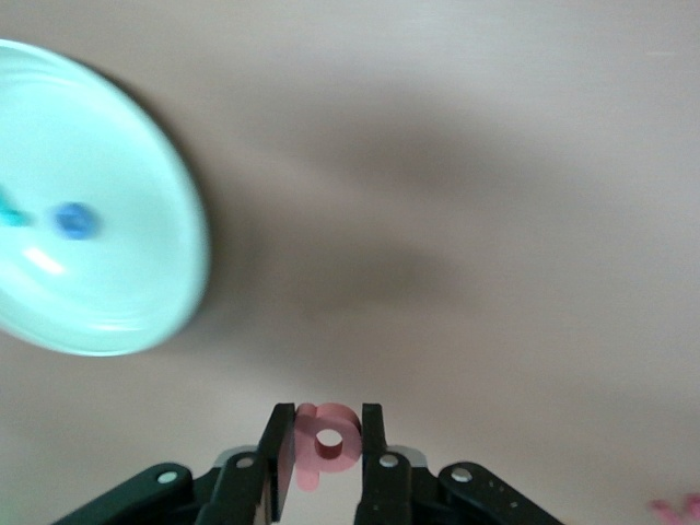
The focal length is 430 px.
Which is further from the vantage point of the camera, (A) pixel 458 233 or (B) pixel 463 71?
(A) pixel 458 233

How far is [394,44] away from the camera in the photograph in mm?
215

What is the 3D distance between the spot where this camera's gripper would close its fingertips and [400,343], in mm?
138

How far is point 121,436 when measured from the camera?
0.378 m

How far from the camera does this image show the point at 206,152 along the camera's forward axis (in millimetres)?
253

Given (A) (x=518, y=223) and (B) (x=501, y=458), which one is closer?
(A) (x=518, y=223)

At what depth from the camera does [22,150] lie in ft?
0.862

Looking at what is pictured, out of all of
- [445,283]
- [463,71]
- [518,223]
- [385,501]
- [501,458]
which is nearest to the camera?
[385,501]

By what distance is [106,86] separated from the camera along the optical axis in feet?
0.734

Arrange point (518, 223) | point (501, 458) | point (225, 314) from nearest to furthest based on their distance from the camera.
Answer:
point (518, 223)
point (225, 314)
point (501, 458)

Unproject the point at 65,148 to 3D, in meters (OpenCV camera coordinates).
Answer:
(-0.177, -0.073, 0.258)

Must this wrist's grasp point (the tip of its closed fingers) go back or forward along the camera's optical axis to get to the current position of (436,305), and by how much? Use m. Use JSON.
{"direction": "forward", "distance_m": 0.114}

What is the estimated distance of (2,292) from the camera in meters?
0.301

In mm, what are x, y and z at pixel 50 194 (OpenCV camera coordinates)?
(-197, -48, 274)

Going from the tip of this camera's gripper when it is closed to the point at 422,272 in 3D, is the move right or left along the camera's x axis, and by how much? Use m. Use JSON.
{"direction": "right", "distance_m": 0.054}

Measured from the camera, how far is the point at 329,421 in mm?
147

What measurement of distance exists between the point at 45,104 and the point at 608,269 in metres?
0.348

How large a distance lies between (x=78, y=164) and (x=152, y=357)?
15.2 centimetres

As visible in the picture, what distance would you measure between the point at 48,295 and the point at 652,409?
438 mm

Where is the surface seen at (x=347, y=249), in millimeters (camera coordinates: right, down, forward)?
(-4, -11, 269)

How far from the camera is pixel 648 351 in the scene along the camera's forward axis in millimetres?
273

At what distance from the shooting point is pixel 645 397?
0.289m

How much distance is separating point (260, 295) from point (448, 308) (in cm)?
12.7

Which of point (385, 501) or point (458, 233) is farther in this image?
point (458, 233)

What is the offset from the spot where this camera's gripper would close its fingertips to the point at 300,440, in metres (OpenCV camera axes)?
(-0.008, -0.002, -0.016)

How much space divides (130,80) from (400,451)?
243 millimetres

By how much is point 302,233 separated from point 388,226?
5.4 centimetres
